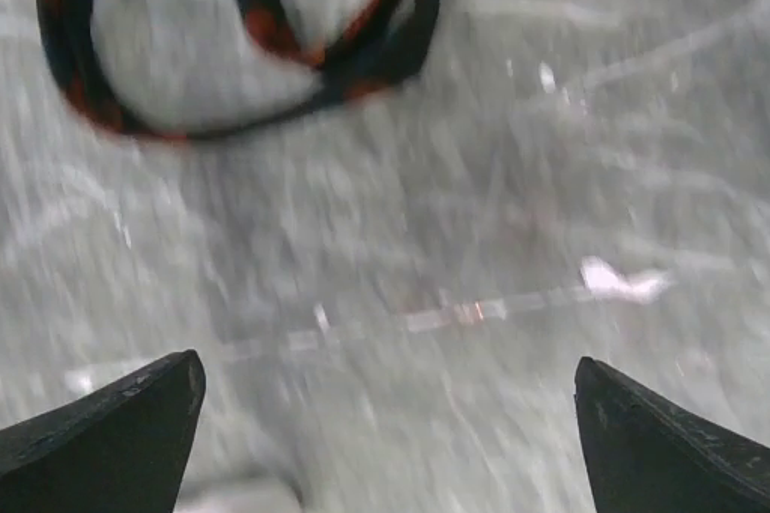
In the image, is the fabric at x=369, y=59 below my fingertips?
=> Nope.
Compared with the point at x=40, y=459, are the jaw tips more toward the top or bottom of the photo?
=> The jaw tips are nearer the top of the photo than the point at x=40, y=459.
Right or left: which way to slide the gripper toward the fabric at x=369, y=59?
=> To line up with the fabric at x=369, y=59, the gripper must shift left.
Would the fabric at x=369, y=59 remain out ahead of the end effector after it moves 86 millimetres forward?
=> yep
